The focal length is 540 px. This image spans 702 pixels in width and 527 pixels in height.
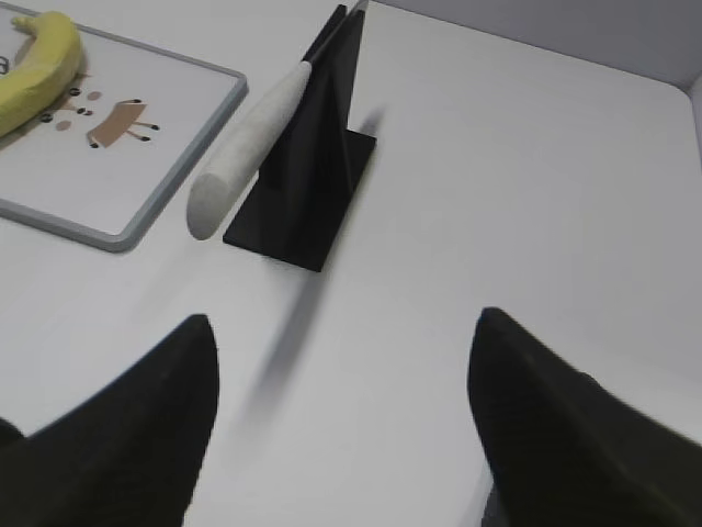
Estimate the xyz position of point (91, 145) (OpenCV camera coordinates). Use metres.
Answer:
(-0.211, -0.078, 0.437)

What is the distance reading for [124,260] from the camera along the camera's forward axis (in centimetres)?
38.2

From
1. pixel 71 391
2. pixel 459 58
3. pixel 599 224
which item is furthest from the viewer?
pixel 459 58

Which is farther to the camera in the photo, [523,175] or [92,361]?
[523,175]

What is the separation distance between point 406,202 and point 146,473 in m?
0.382

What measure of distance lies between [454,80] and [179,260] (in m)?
0.344

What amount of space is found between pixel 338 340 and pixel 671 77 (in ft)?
1.664

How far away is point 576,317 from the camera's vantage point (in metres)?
0.399

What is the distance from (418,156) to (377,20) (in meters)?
0.225

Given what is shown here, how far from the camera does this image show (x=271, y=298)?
14.85 inches

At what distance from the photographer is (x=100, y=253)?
15.08 inches

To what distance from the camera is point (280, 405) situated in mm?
332

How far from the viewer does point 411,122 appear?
20.30 inches

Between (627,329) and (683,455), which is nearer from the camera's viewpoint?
(683,455)

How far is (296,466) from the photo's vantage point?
31.1 cm

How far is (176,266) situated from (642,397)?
33.3 centimetres

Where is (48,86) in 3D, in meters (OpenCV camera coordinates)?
(-0.249, -0.128, 0.444)

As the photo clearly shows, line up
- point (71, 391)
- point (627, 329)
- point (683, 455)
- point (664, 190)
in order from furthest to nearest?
point (664, 190)
point (627, 329)
point (71, 391)
point (683, 455)

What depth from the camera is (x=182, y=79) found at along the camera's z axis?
1.648 feet

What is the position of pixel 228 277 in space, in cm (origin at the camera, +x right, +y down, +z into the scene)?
(-8.9, 2.4, 38.4)

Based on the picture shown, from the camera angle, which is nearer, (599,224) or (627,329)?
(627,329)

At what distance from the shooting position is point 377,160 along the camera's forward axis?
477 mm

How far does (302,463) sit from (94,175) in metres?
0.269
